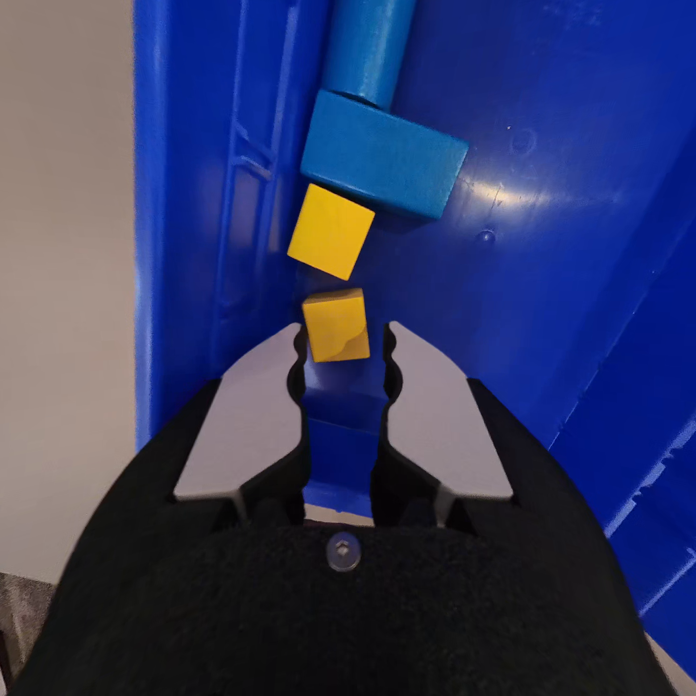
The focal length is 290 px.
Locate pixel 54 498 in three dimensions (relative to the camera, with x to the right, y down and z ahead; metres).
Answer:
(-0.235, 0.121, 0.234)

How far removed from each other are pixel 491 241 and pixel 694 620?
0.577 ft

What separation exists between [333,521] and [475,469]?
198 mm

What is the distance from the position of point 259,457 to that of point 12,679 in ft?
11.280

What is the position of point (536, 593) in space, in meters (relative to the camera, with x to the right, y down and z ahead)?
(0.029, 0.037, 0.044)

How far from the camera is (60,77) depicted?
137 mm

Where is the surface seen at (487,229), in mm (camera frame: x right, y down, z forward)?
(71, -60, 148)

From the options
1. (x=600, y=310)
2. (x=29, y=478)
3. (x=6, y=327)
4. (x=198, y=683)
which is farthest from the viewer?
(x=29, y=478)

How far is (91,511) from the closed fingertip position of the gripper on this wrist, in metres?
0.269

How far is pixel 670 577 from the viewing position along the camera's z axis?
0.123m

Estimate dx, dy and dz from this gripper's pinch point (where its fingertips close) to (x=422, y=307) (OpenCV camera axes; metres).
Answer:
(0.043, -0.013, 0.021)

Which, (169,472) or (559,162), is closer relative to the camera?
(169,472)

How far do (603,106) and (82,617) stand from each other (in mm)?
229

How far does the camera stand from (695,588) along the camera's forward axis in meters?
0.115

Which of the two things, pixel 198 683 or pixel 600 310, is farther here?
pixel 600 310

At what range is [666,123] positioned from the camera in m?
0.130

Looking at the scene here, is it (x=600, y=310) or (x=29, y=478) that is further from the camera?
(x=29, y=478)

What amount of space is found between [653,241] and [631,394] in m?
0.078

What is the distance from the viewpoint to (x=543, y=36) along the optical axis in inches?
4.80

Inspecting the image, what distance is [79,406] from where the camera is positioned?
20.3 cm

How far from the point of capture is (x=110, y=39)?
0.131 meters

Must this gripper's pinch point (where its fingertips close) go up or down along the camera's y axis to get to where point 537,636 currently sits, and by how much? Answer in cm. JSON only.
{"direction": "down", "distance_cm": 4.9}

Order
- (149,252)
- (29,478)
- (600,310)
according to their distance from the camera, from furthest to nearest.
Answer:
(29,478) → (600,310) → (149,252)

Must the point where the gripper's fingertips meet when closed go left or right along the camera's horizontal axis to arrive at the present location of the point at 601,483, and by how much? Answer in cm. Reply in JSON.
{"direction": "right", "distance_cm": 13.6}

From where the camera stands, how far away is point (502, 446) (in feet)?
0.233

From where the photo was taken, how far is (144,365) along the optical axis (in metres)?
0.071

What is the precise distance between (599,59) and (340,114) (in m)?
0.115
